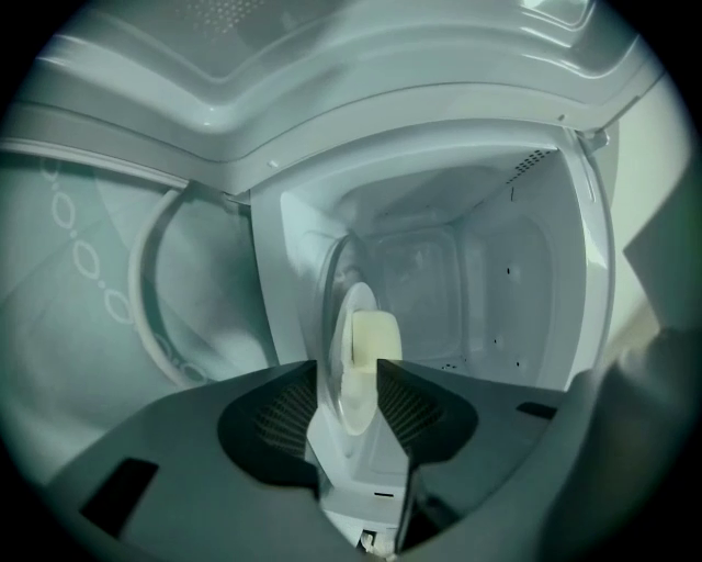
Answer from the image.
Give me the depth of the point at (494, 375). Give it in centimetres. 18.0 centimetres.
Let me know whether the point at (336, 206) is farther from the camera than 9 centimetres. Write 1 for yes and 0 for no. 1
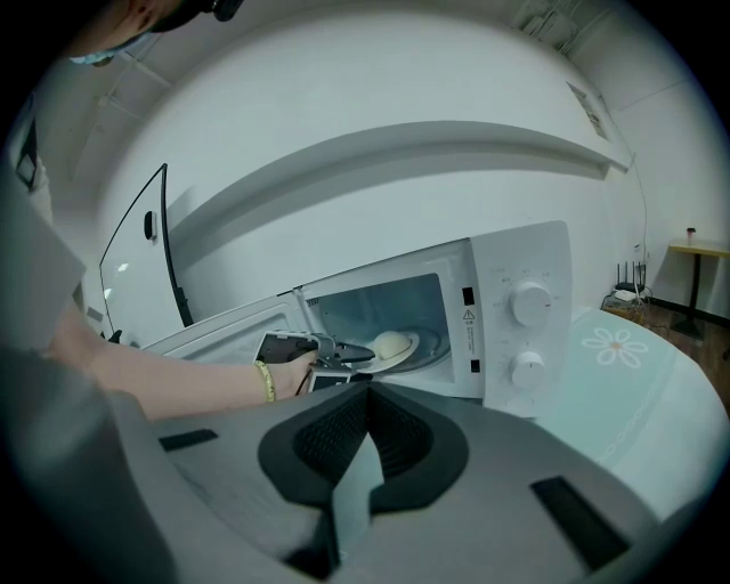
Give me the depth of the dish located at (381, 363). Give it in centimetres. 33.8 centimetres.
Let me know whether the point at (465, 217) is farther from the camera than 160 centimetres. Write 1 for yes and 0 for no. 0
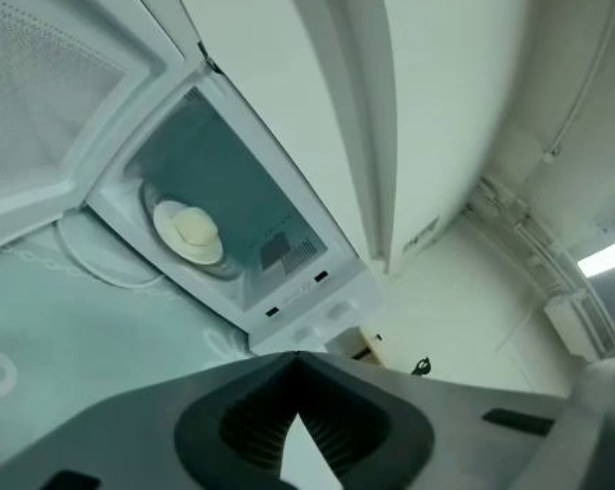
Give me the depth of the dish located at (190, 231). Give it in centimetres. 30.3 centimetres.
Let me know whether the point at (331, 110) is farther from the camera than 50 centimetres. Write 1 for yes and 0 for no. 1
